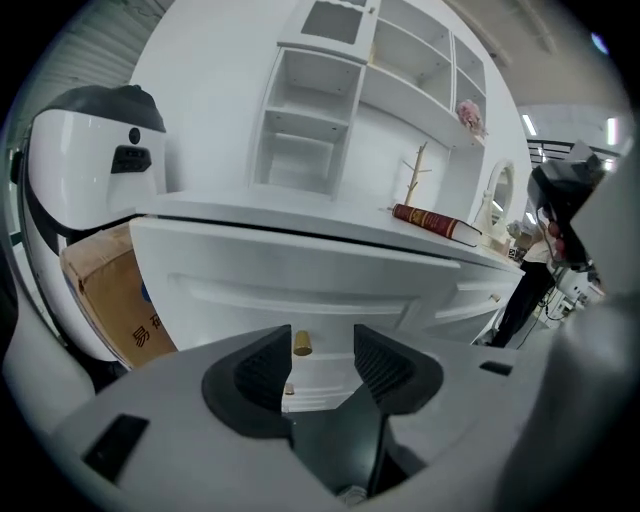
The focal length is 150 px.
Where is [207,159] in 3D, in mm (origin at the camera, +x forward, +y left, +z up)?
(532, 528, 440)

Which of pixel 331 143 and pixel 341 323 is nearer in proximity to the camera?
pixel 341 323

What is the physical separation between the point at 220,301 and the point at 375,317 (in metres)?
0.17

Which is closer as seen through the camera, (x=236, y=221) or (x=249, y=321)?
(x=236, y=221)

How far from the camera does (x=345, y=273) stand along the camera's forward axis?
0.434 feet

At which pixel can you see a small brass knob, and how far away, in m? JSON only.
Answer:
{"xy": [301, 344], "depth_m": 0.139}

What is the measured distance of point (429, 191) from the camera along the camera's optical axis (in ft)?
2.42

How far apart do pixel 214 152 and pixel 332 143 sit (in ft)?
1.77

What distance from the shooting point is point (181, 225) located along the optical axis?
0.341ft

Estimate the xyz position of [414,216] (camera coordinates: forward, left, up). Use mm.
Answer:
(365, -251, 102)

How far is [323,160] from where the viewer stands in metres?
0.61

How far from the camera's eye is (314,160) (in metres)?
0.61

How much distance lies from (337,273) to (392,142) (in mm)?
824

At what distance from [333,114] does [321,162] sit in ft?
0.73

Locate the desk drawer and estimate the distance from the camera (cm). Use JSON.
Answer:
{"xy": [299, 291], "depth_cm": 13.8}

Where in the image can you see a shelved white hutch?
[329,109]

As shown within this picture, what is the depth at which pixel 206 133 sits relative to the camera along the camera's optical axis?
479 mm

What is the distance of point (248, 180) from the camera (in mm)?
395

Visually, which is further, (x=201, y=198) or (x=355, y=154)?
(x=355, y=154)

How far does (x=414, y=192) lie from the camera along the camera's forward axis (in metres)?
0.73
